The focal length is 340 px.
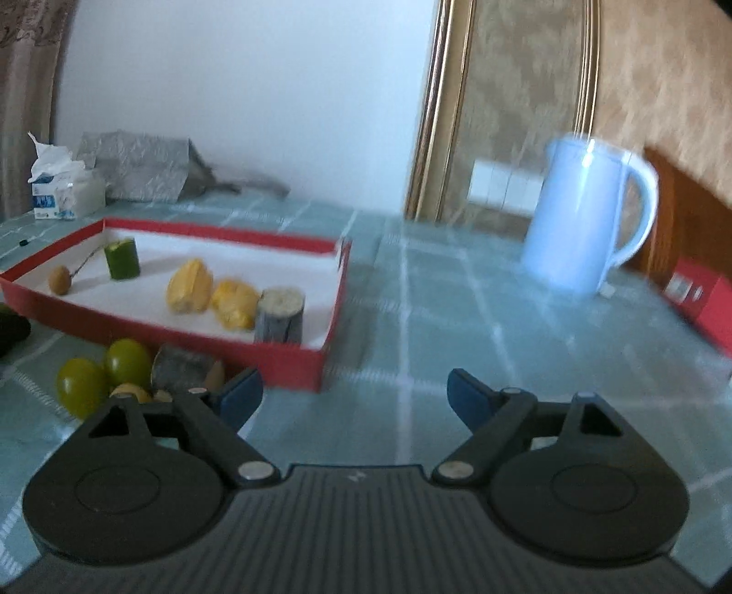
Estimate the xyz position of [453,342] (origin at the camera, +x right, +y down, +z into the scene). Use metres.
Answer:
(0.084, 0.045, 0.284)

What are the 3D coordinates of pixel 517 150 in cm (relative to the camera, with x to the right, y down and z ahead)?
(36.3, -31.4, 66.1)

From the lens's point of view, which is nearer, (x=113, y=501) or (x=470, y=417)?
(x=113, y=501)

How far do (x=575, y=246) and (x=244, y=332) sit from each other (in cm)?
46.0

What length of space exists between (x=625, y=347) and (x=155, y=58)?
48.30 inches

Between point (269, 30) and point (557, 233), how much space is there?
2.645ft

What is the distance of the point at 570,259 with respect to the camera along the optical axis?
1.433ft

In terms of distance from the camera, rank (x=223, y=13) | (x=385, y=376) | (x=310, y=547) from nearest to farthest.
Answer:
(x=310, y=547) → (x=385, y=376) → (x=223, y=13)

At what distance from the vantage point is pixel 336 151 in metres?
0.787

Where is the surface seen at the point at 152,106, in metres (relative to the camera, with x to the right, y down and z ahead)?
(-0.585, -0.530, 0.751)

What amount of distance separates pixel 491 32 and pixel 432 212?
459mm

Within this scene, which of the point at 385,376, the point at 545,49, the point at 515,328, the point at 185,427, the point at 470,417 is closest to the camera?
the point at 185,427

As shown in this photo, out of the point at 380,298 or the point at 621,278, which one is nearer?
the point at 380,298

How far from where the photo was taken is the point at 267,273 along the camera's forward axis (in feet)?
1.118

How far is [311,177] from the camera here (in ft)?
2.684

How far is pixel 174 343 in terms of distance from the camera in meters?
0.190

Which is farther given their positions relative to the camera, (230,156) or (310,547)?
(230,156)

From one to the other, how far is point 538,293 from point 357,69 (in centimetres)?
65.1

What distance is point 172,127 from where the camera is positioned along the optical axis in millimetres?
777

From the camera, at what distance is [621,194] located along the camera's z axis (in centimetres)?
38.6

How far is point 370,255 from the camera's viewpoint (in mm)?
444

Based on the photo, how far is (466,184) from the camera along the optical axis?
706mm

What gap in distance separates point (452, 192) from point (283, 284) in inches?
20.77
